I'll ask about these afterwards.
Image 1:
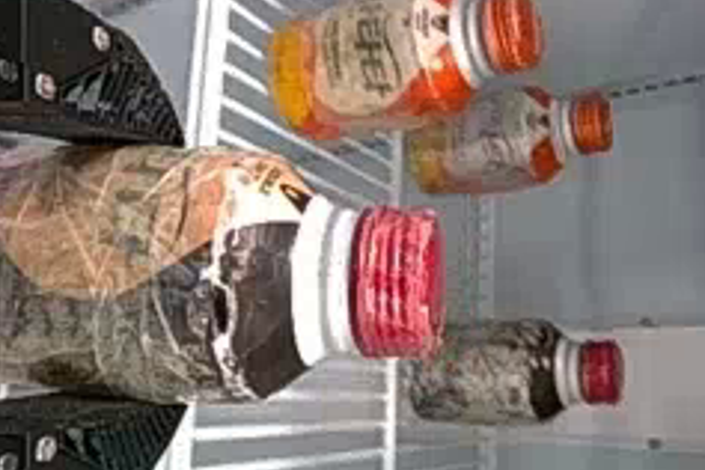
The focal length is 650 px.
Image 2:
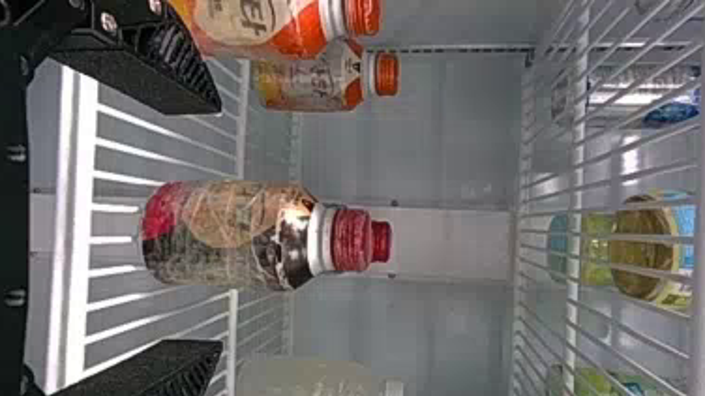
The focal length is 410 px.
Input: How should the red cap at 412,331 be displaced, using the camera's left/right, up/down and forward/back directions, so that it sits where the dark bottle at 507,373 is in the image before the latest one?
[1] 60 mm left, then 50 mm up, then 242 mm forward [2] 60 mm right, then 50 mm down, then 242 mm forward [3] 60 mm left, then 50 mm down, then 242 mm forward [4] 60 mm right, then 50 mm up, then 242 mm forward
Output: 2
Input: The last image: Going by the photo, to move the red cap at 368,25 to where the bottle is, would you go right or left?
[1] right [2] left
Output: 2
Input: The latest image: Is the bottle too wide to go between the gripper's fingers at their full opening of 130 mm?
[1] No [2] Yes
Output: 1
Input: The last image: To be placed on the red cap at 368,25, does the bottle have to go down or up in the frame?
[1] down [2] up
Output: 2
